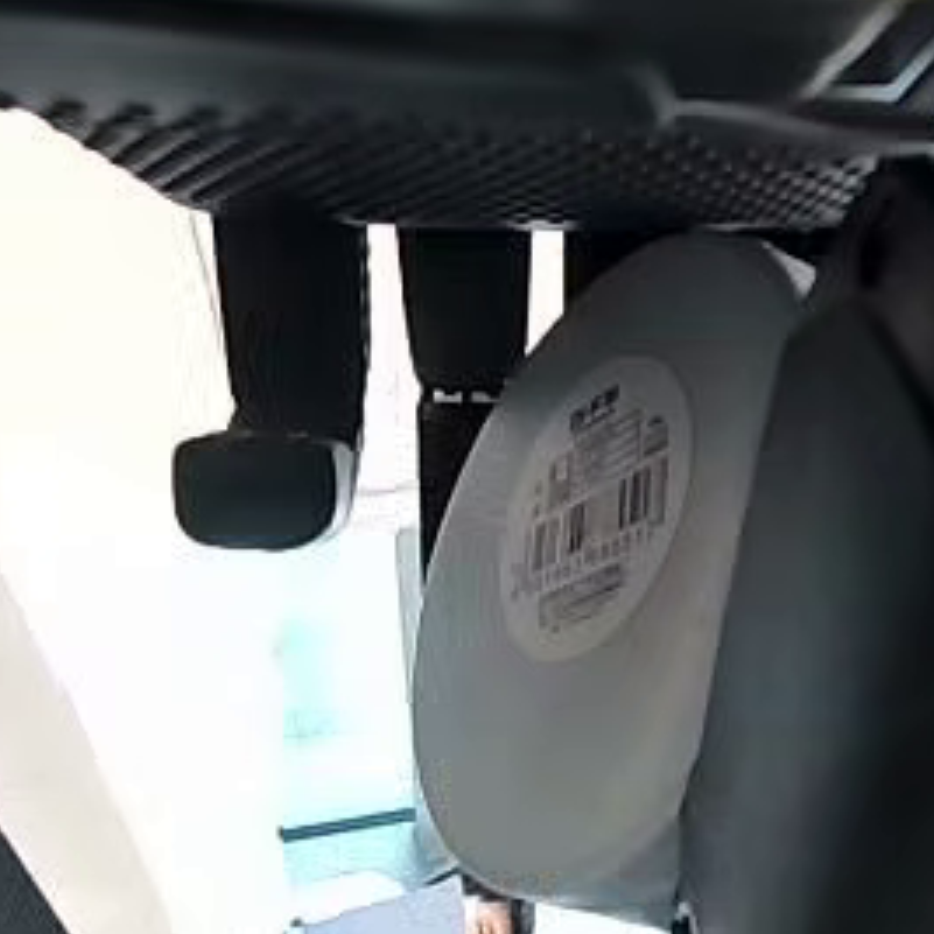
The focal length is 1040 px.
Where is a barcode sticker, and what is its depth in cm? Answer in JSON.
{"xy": [603, 477], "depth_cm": 9.6}
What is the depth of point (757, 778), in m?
0.064
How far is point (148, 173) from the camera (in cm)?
9.0
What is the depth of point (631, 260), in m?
0.106
